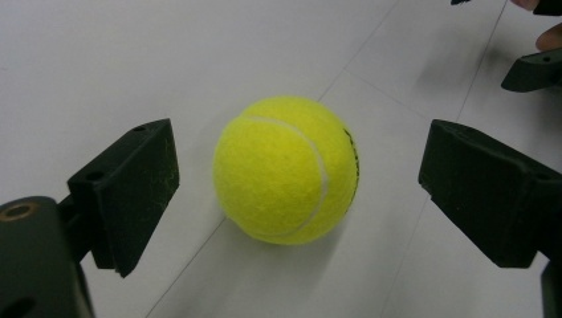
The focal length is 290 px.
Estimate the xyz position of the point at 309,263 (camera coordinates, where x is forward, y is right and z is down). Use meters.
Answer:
(0.145, 0.015, 0.053)

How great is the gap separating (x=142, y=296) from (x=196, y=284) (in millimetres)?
23

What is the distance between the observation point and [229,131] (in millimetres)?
119

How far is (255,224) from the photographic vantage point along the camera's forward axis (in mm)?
112

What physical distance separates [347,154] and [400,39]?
0.626ft

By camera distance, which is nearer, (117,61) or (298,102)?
(298,102)

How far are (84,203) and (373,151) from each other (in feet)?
0.532

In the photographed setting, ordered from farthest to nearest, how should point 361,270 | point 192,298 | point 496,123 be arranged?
point 496,123, point 361,270, point 192,298

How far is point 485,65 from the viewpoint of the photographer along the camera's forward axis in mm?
255

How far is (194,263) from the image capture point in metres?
0.136

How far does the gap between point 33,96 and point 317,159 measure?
165mm

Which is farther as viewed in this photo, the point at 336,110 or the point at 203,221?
the point at 336,110

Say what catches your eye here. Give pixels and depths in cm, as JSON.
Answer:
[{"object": "fuzzy yellow tennis ball", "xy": [285, 170], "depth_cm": 10.2}]

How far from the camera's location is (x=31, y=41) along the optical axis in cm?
17.6

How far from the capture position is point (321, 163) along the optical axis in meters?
0.105

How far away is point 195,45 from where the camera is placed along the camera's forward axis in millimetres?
202

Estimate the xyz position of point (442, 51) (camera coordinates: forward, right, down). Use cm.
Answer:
(25.5, 14.6, -9.6)

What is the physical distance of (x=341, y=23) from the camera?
0.248 metres
